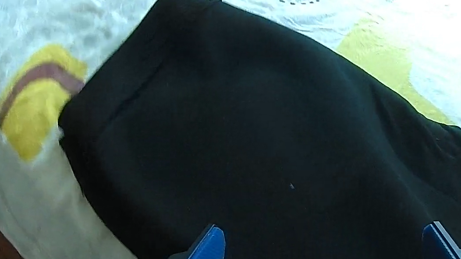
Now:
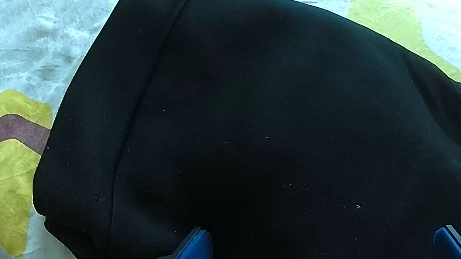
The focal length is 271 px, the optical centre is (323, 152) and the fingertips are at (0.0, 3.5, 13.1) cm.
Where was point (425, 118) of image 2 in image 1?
[381, 142]
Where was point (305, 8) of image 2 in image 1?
[295, 33]
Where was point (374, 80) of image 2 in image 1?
[336, 100]
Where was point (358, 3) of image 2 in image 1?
[352, 38]
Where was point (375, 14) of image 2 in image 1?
[366, 50]
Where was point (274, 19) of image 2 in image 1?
[266, 38]
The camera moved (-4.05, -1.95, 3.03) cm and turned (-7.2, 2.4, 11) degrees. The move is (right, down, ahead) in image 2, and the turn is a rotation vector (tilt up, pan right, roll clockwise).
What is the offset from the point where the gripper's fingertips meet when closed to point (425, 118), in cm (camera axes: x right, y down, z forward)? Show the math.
Match in image 1: (381, 142)
Lens distortion: too large to triangulate
Estimated depth ≈ 17.9 cm
Right of the camera ≈ 7.2 cm
Down from the camera ≈ -2.4 cm
From the fingertips = (right, down, depth) − fingertips = (7.2, -2.4, 17.9) − (0.0, 3.5, 13.1) = (7.2, -5.9, 4.8) cm
Would the fingertips close on that exact spot? no
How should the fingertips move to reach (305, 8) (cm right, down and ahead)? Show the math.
Match in image 1: (295, 33)
Lens distortion: large, but it has little effect on this depth
Without the rotation = (295, 33) rotated by (7.2, -2.4, -11) degrees = (254, -2)
Disparity in x = 254 − 305 = -51 px
Pixels from centre = 254 − 323 = -69 px
Depth = (focal length × move right − pixels from centre × move ahead) / disparity = (271 × (-4.05) − (-69) × 3.03) / (-51) = (-1097.55 − (-209.07)) / (-51) = -888.48 / (-51) = 17.4 cm
Right of the camera ≈ -1.3 cm
Down from the camera ≈ -10.3 cm
From the fingertips = (right, down, depth) − fingertips = (-1.3, -10.3, 17.4) − (0.0, 3.5, 13.1) = (-1.3, -13.8, 4.3) cm
Would the fingertips close on that exact spot? no
